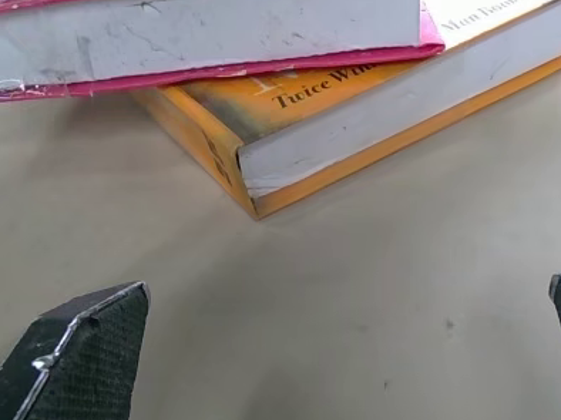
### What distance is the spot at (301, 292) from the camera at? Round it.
~0.14 meters.

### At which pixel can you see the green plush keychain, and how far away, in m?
No green plush keychain in view.

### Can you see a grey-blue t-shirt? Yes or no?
No.

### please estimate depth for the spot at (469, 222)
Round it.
~0.15 meters.

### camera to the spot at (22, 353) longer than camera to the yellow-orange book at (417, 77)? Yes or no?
No.

